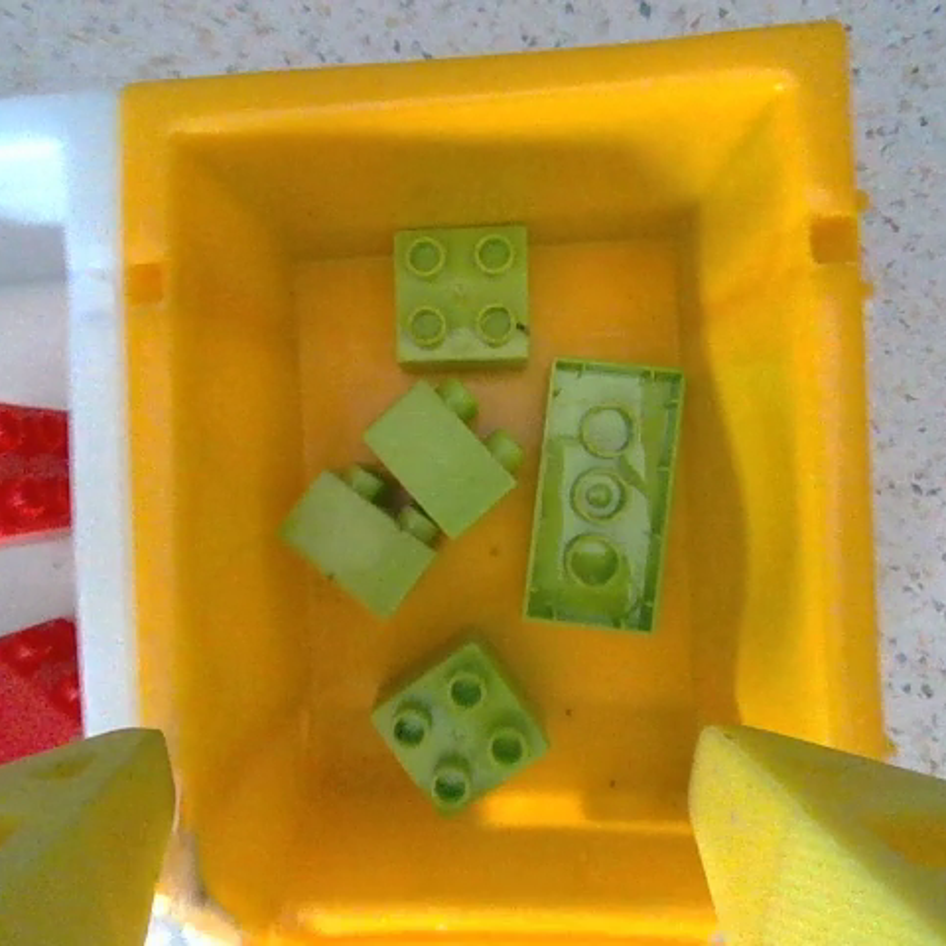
will need to grip the green brick @ (462, 730), how wide is it
32 millimetres
Would you mind estimating how wide the green lego @ (609, 432) is?
31 millimetres
Looking at this picture, how long is the green lego @ (609, 432)?
63 millimetres
